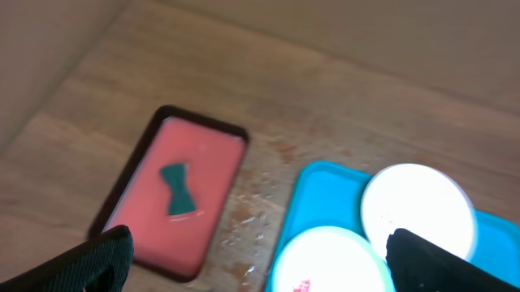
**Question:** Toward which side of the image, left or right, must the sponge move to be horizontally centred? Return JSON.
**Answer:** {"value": "right"}

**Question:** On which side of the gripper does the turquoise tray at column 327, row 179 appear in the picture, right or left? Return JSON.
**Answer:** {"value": "right"}

